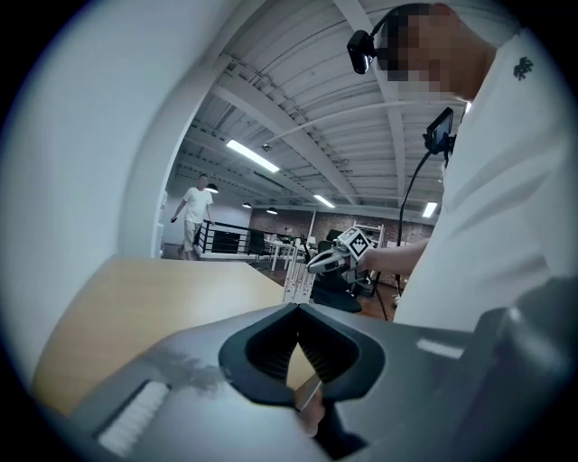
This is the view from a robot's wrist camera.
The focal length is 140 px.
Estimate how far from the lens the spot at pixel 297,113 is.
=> Close to 1.83m.
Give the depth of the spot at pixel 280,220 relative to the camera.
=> Approximately 5.11m.
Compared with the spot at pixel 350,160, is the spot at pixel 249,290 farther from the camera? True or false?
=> false
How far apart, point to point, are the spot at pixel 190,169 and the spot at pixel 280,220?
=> About 4.16m.
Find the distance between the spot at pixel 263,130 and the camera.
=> Roughly 2.37m from the viewpoint.
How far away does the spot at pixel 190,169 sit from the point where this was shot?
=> It's 4.31m away.
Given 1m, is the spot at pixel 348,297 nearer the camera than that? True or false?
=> false
